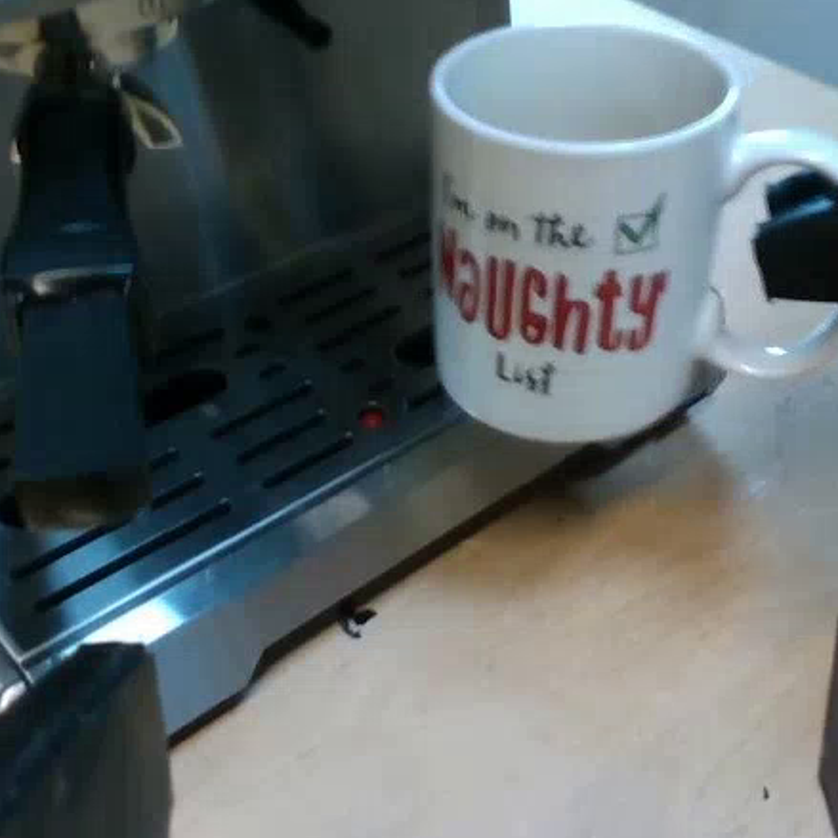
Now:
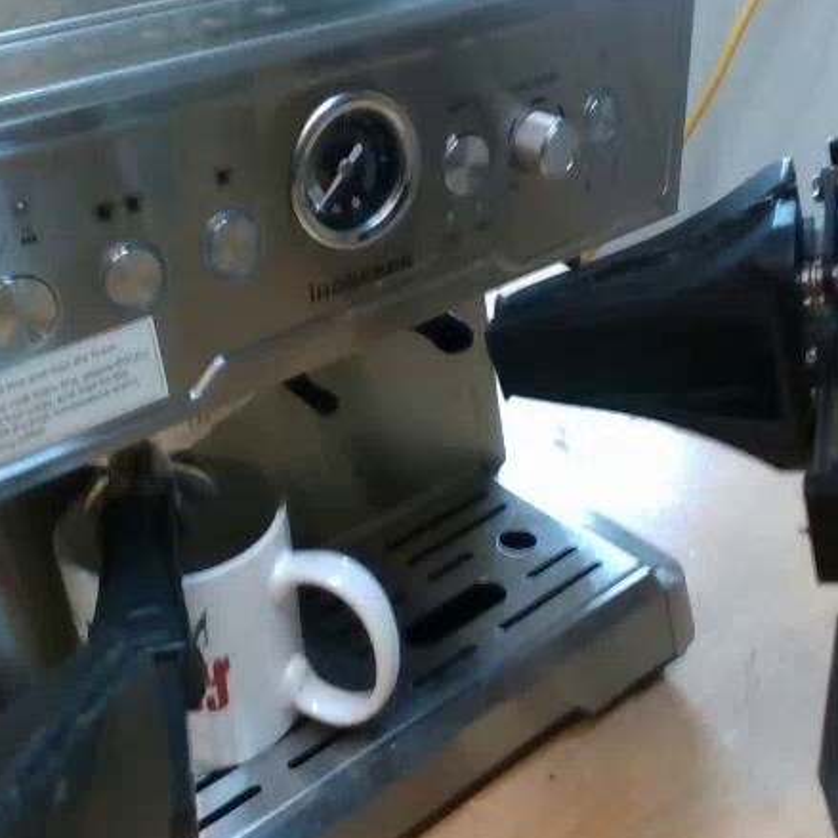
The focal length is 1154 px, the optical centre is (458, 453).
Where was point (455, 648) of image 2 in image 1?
hidden
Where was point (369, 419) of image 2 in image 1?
[363, 96]
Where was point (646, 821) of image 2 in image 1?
[664, 567]
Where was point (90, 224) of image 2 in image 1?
out of view
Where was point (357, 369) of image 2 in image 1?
[351, 27]
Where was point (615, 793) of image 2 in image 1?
[631, 537]
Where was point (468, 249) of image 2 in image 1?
out of view
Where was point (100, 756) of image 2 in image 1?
on the gripper
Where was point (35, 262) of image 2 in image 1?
out of view
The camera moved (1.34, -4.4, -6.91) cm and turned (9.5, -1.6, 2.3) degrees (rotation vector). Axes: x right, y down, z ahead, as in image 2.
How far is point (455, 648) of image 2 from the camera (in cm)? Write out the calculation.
Match in image 1: hidden, so can't triangulate
Depth ≈ 48.7 cm
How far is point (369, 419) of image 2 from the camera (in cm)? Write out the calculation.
Match in image 1: (363, 96)
Lens distortion: small
Corrected for the turn = (363, 96) rotated by (-9.5, 1.6, -2.3) degrees = (388, 301)
Shift in y = 301 − 419 = -118 px
Pixels from centre = 301 − 453 = -152 px
Depth = (focal length × move down − pixels from centre × move ahead) ÷ shift = (1154 × (-4.4) − (-152) × (-6.91)) ÷ (-118) = (-5077.6 − 1050.32) ÷ (-118) = -6127.92 ÷ (-118) = 51.9 cm
